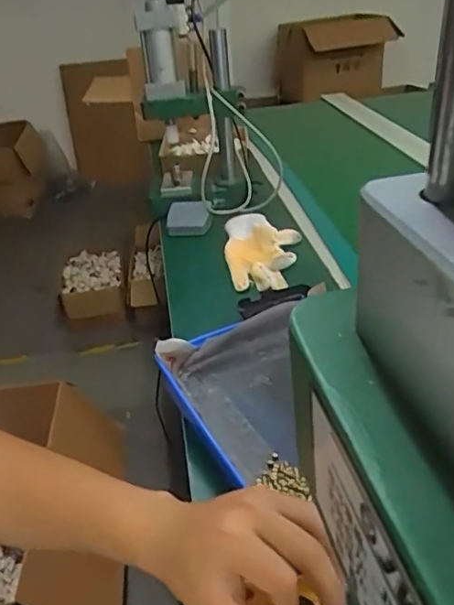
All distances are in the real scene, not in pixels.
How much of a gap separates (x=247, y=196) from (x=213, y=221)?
0.126 m

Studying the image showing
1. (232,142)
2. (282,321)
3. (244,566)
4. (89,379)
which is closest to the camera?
(244,566)

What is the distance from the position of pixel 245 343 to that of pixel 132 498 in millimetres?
292

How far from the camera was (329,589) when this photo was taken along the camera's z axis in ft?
1.119

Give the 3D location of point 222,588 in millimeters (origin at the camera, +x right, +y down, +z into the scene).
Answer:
(-3, 174, 346)

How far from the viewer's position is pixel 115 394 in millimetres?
2039

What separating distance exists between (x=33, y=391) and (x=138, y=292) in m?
0.762

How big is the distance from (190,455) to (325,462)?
0.477 meters

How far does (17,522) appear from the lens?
0.455m

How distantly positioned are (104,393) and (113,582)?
107.4 cm

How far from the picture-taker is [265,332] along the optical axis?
694 millimetres

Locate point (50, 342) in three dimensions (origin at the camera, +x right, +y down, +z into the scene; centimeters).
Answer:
(-68.1, 15.5, 213.5)

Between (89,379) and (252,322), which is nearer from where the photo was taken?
(252,322)

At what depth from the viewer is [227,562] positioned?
34.3cm

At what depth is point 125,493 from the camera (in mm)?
440

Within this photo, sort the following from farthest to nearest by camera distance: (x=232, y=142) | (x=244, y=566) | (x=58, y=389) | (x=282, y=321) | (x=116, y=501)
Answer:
(x=58, y=389), (x=232, y=142), (x=282, y=321), (x=116, y=501), (x=244, y=566)

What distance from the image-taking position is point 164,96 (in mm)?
953

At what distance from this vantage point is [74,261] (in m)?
2.285

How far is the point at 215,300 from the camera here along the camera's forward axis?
97.2 centimetres

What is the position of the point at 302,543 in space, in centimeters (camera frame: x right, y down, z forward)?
(4.6, 14.8, 35.0)

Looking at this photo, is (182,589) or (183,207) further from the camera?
(183,207)

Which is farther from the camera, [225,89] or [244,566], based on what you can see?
[225,89]

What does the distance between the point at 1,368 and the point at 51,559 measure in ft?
3.630
